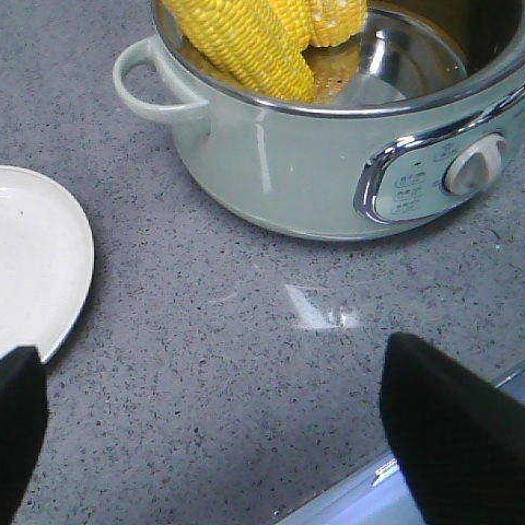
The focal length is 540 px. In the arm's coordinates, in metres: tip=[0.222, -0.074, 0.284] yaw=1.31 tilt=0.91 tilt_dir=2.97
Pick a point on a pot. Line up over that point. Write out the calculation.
Pot: at (430, 117)
Where the gripper would land: (248, 487)
Gap right in the image ≈ 0.099 m
Gap up in the image ≈ 0.155 m
Image right, in the arm's axes = (cos(yaw), sin(yaw)) = (cos(1.31), sin(1.31)) = (0.258, 0.966)
Image up, in the arm's axes = (-sin(yaw), cos(yaw)) = (-0.966, 0.258)
Move = gap right × image right + gap up × image up = 0.099 × (0.258, 0.966) + 0.155 × (-0.966, 0.258) = (-0.124, 0.136) m
New position = tip + move = (0.222, -0.074) + (-0.124, 0.136) = (0.098, 0.062) m
Length of the move = √((-0.124)² + 0.136²) = 0.184 m
Lined up before moving (within 0.02 m)? 0.184 ≥ 0.02, so no
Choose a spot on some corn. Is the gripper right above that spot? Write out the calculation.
Corn: at (241, 35)
Where the gripper would land: (248, 487)
Gap right in the image ≈ 0.007 m
Gap up in the image ≈ 0.218 m
Image right, in the arm's axes = (cos(yaw), sin(yaw)) = (cos(1.31), sin(1.31)) = (0.258, 0.966)
Image up, in the arm's axes = (-sin(yaw), cos(yaw)) = (-0.966, 0.258)
Move = gap right × image right + gap up × image up = 0.007 × (0.258, 0.966) + 0.218 × (-0.966, 0.258) = (-0.209, 0.063) m
New position = tip + move = (0.222, -0.074) + (-0.209, 0.063) = (0.013, -0.011) m
Length of the move = √((-0.209)² + 0.063²) = 0.218 m
Lined up (within 0.02 m)? 0.218 ≥ 0.02, so no
